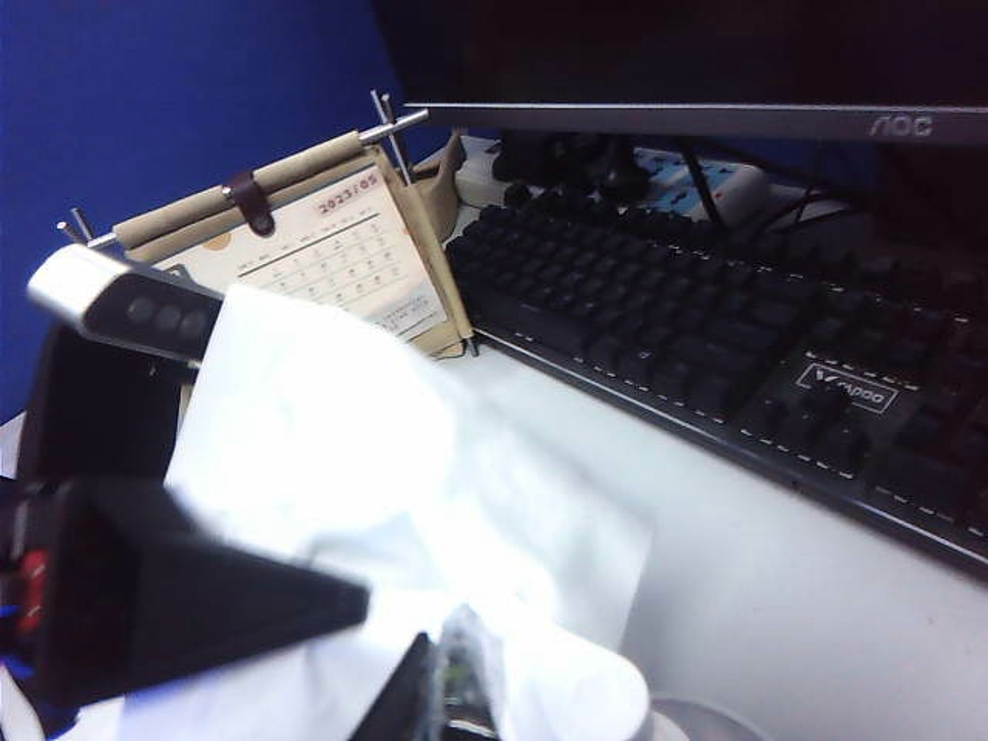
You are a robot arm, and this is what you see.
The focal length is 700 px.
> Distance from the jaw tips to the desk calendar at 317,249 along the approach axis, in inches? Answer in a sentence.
The gripper's remaining advance to be level with the desk calendar at 317,249 is 14 in.
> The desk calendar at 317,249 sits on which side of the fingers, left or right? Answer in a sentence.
The desk calendar at 317,249 is positioned to the gripper's left.
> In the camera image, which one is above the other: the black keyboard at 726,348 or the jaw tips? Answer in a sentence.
In the camera image, the black keyboard at 726,348 is above the jaw tips.
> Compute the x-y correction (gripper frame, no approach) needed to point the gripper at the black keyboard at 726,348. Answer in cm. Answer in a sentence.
The sideways and vertical offset from the gripper's axis to the black keyboard at 726,348 is 12 cm to the right and 10 cm down.
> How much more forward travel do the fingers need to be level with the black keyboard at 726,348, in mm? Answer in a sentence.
The forward offset of the black keyboard at 726,348 from the gripper's fingertips along the approach axis is 254 mm.
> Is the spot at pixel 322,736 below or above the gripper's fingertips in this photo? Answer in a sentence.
In the photo, the spot at pixel 322,736 is below the gripper's fingertips.
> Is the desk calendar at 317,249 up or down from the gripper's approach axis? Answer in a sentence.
For pointing at the desk calendar at 317,249, the required vertical shift in the end effector's frame is down.
